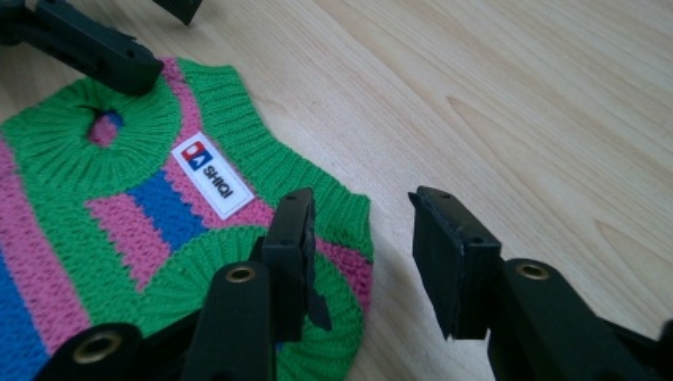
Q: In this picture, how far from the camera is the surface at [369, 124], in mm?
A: Close to 153 millimeters.
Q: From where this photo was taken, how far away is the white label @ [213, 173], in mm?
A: Maybe 133 millimeters.
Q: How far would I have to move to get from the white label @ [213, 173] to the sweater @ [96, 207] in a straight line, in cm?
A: approx 4.4 centimeters
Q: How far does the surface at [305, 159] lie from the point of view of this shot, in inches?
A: The depth is 5.5 inches.
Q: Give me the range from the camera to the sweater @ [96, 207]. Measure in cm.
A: The camera is 12.8 centimeters from the sweater @ [96, 207].
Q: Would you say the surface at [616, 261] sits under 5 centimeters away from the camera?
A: no
